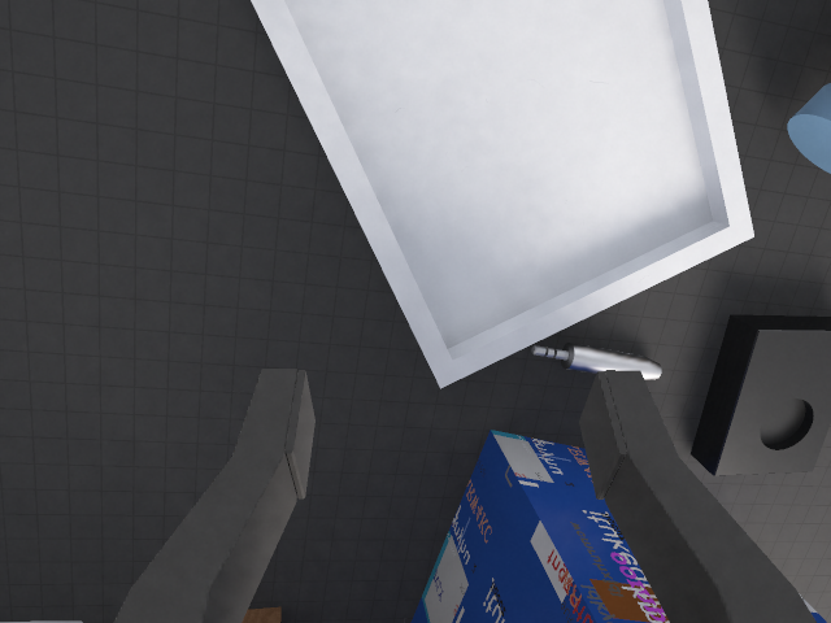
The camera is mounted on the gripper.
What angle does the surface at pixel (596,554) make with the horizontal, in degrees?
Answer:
90
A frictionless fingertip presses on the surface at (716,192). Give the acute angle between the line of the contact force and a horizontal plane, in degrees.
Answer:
1
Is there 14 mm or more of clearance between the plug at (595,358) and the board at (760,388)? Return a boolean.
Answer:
true
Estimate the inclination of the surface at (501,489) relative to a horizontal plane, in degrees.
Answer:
90
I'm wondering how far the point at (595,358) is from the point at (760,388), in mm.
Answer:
68
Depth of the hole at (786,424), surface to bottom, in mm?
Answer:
4
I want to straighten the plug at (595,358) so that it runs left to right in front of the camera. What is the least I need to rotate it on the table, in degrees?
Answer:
15
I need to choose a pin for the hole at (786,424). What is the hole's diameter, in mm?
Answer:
24
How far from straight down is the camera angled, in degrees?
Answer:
23
